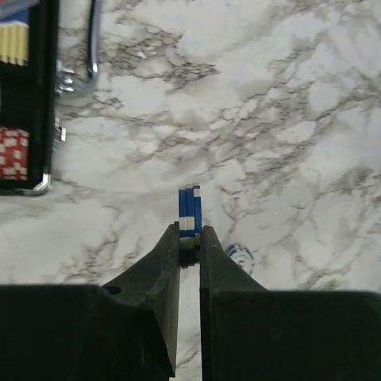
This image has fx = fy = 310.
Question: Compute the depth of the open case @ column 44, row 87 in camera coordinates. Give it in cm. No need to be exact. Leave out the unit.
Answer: 25

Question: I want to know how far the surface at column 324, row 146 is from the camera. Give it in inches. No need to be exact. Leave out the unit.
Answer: 17

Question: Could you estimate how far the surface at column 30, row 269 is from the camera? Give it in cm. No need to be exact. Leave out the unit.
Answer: 28

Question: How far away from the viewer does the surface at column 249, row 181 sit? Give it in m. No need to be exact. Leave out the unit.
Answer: 0.38

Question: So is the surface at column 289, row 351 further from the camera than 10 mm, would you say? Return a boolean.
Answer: True

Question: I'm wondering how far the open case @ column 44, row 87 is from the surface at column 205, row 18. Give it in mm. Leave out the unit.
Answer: 202

